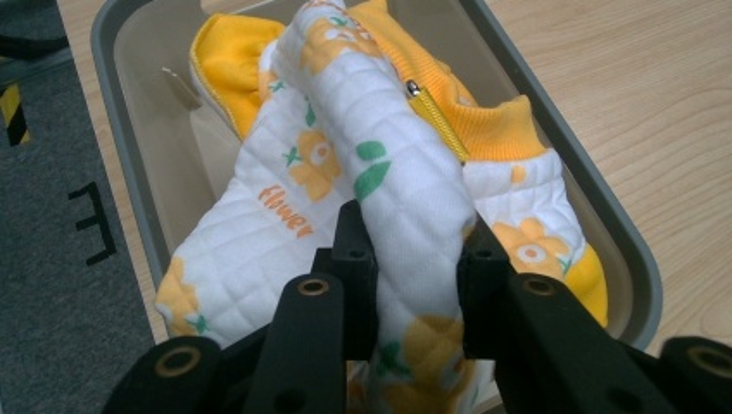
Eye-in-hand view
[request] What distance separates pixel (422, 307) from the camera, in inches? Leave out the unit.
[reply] 3.1
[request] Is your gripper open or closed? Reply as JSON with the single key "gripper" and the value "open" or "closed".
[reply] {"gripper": "closed"}
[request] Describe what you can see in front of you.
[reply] Black gripper fingers are pinching a fold of white quilted fabric printed with yellow-orange flowers and green leaves, with plain yellow parts and a yellow zip. The fabric item lies in a grey plastic container on a light wood-look surface. Dark grey carpet with black markings is visible on the left.
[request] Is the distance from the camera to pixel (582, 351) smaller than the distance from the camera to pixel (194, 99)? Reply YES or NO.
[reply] YES
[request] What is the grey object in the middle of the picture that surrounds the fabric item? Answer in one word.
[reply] Bin
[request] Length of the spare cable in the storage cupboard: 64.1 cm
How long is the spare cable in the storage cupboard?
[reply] It is 64.1 cm long.
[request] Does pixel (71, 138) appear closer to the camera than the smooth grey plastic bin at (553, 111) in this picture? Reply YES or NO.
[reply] NO
